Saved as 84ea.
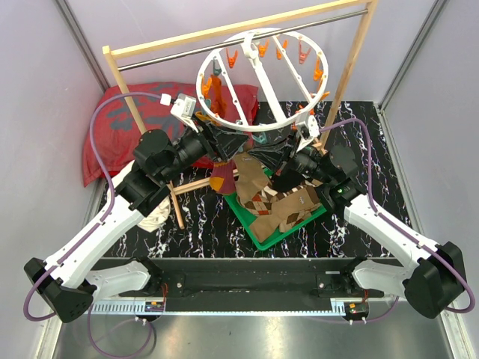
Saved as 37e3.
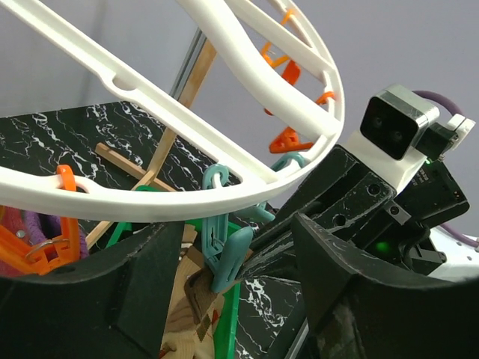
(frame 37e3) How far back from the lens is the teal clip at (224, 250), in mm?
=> Somewhere near 173 mm.
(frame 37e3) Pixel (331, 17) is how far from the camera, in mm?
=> Maybe 658 mm.
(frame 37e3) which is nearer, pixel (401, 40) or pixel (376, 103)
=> Pretty sure it's pixel (376, 103).
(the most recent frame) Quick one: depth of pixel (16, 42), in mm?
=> It's about 511 mm away.
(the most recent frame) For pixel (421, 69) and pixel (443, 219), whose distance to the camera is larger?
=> I think pixel (421, 69).
